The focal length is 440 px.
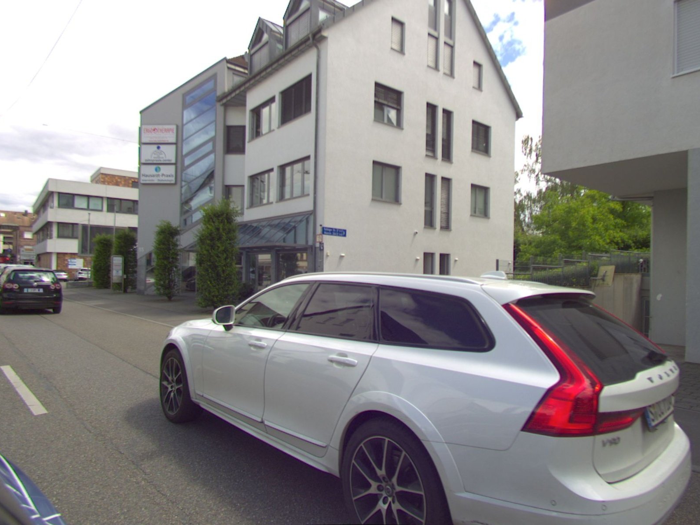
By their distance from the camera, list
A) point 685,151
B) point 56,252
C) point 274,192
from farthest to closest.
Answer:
point 56,252 > point 274,192 > point 685,151

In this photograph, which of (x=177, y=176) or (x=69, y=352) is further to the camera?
(x=177, y=176)

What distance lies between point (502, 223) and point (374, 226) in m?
9.40

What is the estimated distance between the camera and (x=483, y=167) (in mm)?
22626

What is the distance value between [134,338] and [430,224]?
554 inches

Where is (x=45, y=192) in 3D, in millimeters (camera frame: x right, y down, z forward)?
(-39502, -8902, 57986)

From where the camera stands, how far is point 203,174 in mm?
24148

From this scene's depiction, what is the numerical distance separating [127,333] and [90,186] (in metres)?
54.4

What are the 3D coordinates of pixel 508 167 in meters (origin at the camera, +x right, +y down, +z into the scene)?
(8.89, -5.16, 24.13)

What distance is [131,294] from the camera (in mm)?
26956

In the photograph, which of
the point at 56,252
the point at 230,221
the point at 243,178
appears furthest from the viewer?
the point at 56,252

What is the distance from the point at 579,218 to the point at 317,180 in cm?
2030

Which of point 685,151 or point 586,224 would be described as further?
point 586,224

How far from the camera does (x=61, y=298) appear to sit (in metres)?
14.8

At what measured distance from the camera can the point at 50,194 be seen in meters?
59.6

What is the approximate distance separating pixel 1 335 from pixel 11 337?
54cm

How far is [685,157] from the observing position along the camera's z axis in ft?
26.8

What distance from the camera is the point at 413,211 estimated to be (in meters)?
19.3

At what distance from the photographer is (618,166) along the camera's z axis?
8.92 m

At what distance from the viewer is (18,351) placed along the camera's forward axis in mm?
7944

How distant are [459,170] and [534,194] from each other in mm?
38465

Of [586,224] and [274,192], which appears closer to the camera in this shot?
[274,192]

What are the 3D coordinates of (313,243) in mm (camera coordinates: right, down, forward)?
(-1397, -712, 16966)
